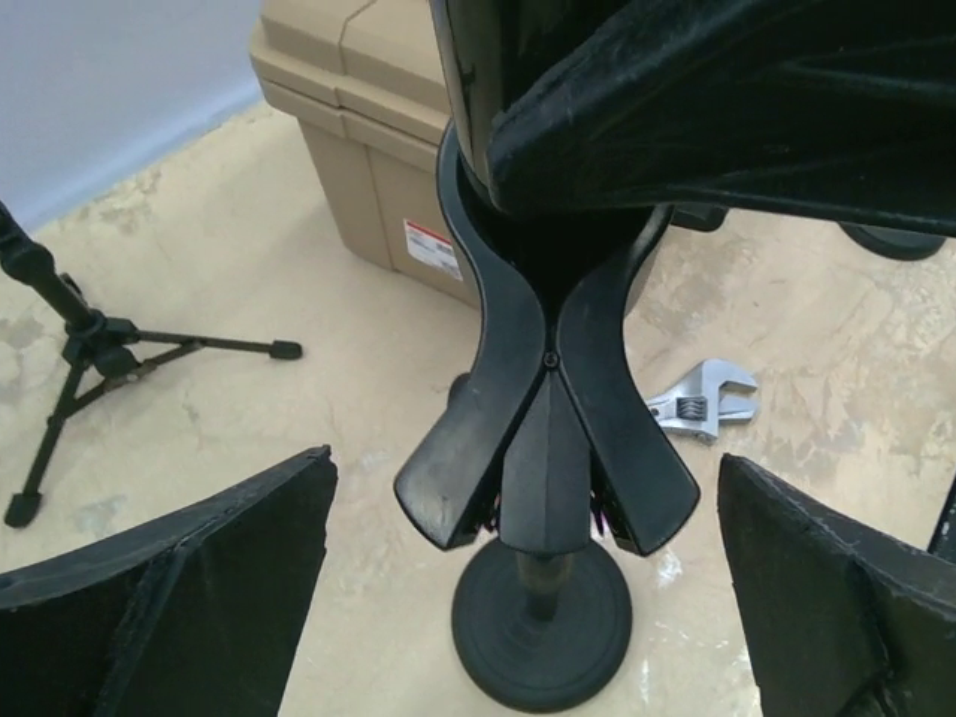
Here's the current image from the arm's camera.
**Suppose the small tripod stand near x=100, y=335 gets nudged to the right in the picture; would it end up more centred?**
yes

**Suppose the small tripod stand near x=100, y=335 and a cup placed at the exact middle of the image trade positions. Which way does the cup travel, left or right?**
left

